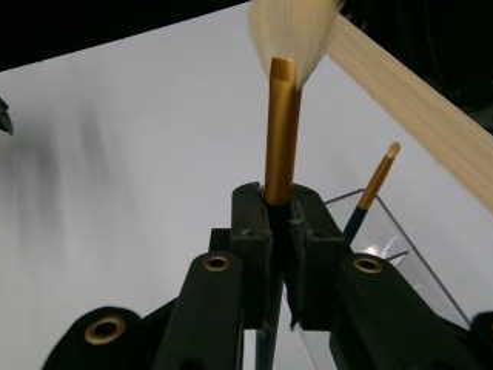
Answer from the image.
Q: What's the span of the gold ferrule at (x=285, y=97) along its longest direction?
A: 38 millimeters
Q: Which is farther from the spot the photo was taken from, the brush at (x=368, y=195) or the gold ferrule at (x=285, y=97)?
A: the brush
